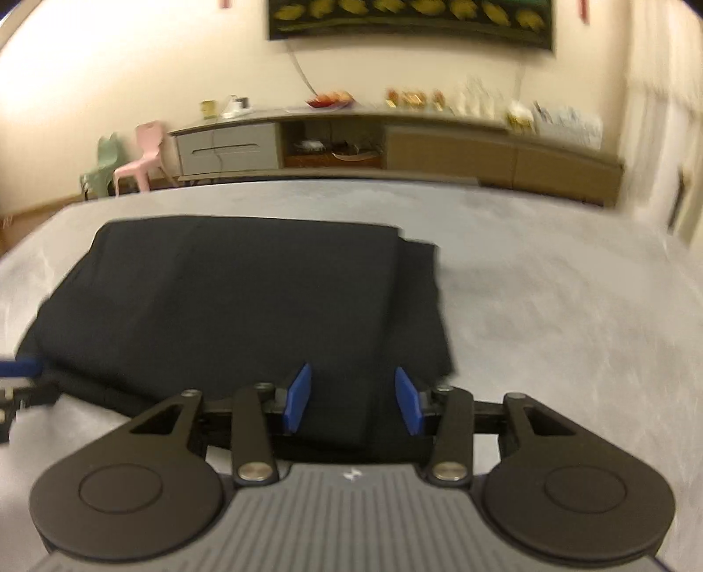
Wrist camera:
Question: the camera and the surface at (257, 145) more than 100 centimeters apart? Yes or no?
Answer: Yes

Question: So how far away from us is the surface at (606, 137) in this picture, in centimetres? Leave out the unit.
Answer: 140

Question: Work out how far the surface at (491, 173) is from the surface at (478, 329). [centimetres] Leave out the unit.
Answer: 143

